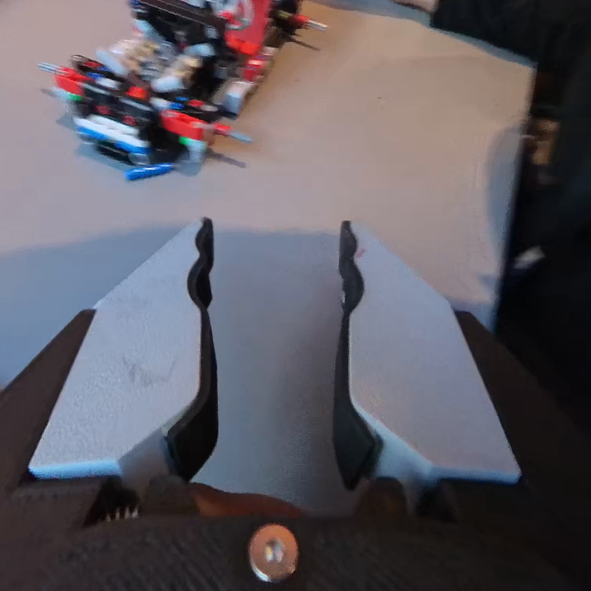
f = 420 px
distance from point (517, 428) to point (516, 410) (centimeters) = 0.4
camera-to-point (212, 133) distance (centimeters) = 22.9
farther item, point (97, 150) vs point (517, 428) = point (97, 150)
point (335, 210) / point (315, 231) distance (centimeters) = 2.2
sensor-to-point (148, 337) distance (centimeters) = 8.5
nearer of point (315, 231) and point (516, 410) = point (516, 410)
range to point (335, 210) (centimeters) = 24.0
spatial distance point (148, 337) to point (97, 150) (centimeters) = 18.1
